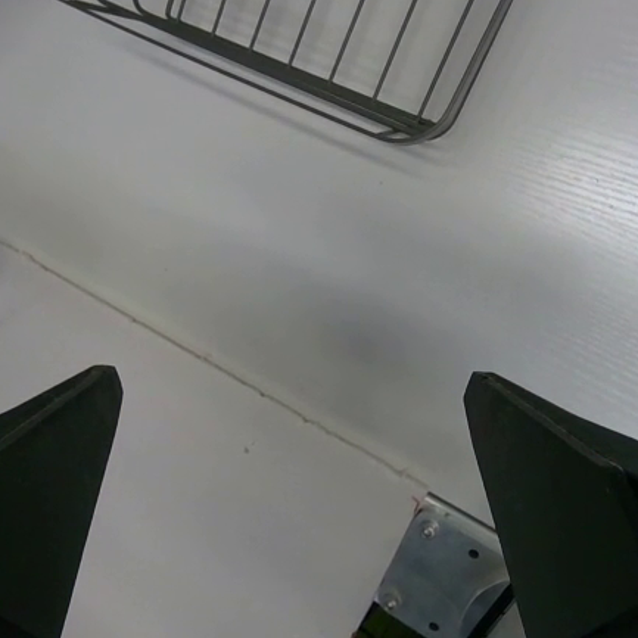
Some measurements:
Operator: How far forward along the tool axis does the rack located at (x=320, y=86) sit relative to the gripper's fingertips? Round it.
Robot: I'd say 26 cm.
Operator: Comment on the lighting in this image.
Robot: Rather dim and uneven, with soft shadows.
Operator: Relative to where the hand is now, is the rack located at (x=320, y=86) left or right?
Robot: It's right for the rack located at (x=320, y=86).
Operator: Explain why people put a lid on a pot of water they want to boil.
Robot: A lid traps heat and steam, so the water boils faster.
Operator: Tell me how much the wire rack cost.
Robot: Can't tell from the photo.
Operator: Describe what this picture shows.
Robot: A gripper's two dark fingers are over a whitish surface with a seam across it, with part of a grey wire rack at the top and a metal plate with screws and holes at the bottom.
